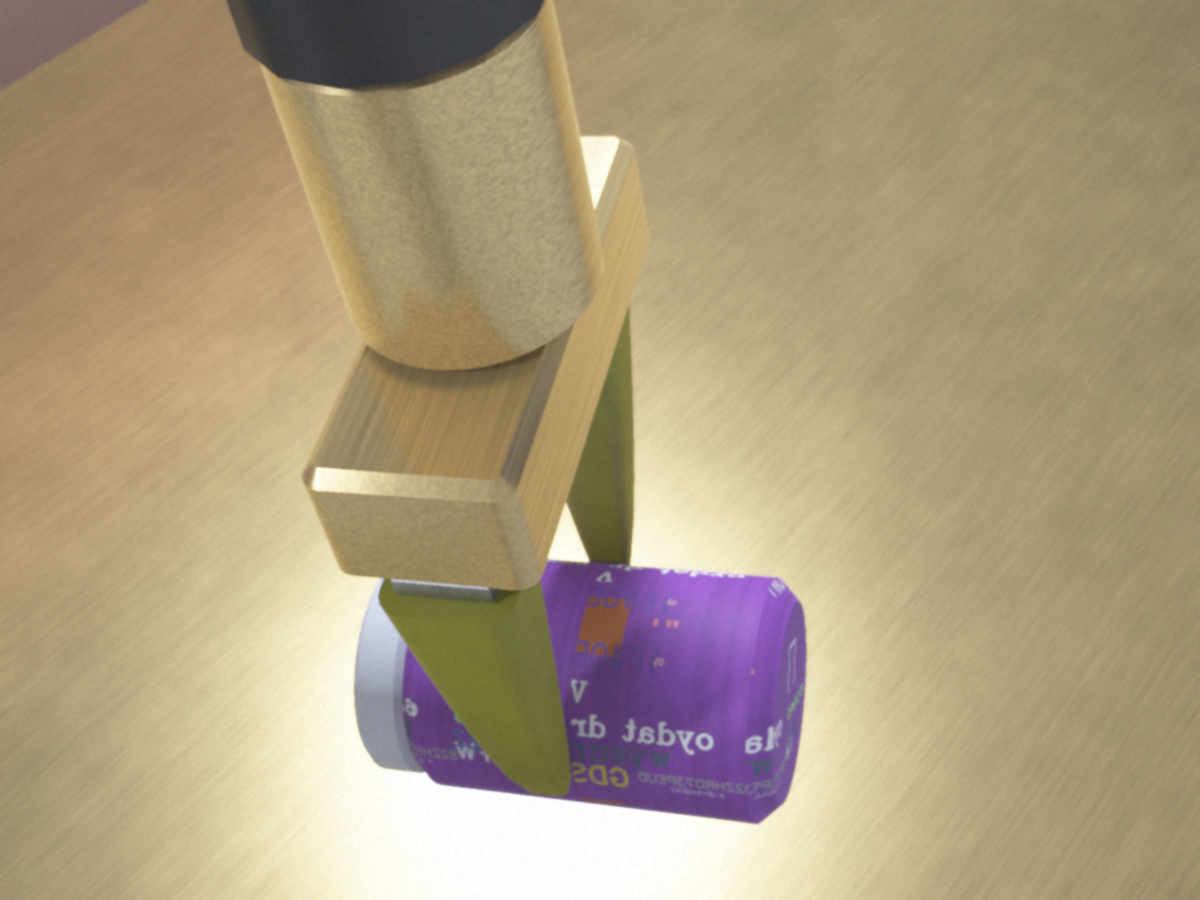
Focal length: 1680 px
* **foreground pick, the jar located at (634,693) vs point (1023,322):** the jar located at (634,693)
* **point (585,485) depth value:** 47.6 centimetres
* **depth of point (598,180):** 39.9 centimetres
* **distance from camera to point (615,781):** 45.7 centimetres
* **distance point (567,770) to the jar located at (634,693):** 2.7 centimetres
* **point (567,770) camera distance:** 44.8 centimetres
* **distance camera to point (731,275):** 79.6 centimetres
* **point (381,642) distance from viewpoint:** 47.2 centimetres
